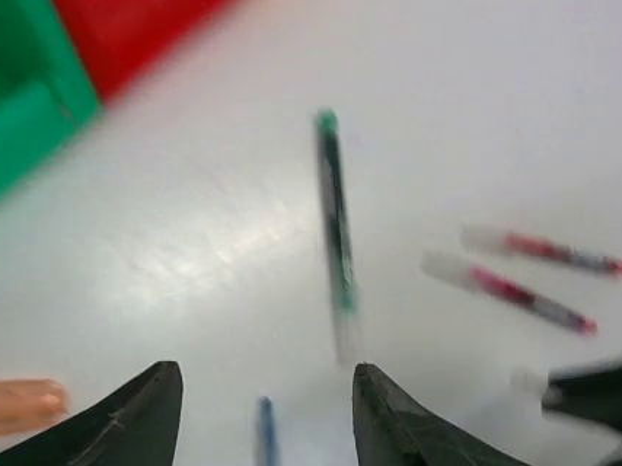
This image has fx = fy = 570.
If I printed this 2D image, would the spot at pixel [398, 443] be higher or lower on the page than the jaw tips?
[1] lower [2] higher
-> [1] lower
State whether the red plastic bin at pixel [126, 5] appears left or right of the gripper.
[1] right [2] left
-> [2] left
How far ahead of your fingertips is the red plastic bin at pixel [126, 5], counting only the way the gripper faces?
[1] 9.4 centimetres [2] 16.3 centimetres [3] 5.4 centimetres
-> [2] 16.3 centimetres
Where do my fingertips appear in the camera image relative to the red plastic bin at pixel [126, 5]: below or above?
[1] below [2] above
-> [1] below
